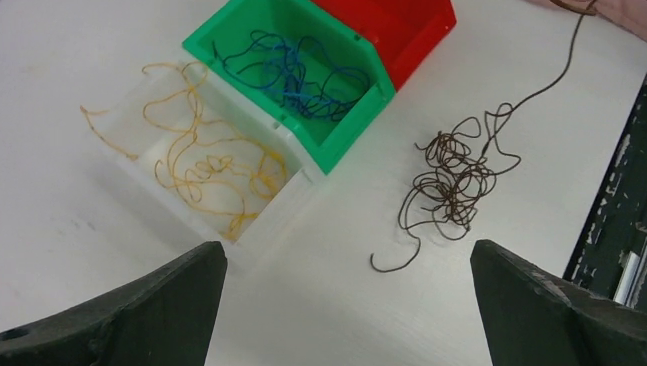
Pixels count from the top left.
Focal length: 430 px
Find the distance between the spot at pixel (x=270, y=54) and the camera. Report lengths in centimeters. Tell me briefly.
The range from the camera to the spot at pixel (x=270, y=54) is 50.5 cm.
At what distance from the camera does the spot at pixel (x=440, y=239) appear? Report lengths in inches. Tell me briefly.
Measured from the camera, the spot at pixel (x=440, y=239) is 17.5 in away.
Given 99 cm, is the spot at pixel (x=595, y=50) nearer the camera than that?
Yes
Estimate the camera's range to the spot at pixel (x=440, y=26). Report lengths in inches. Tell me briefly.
Relative to the camera, the spot at pixel (x=440, y=26) sits at a depth of 19.0 in.
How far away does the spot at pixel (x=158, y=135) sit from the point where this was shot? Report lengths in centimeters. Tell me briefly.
The estimated depth of the spot at pixel (x=158, y=135) from the camera is 47.0 cm.
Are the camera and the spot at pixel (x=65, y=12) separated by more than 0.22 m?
Yes
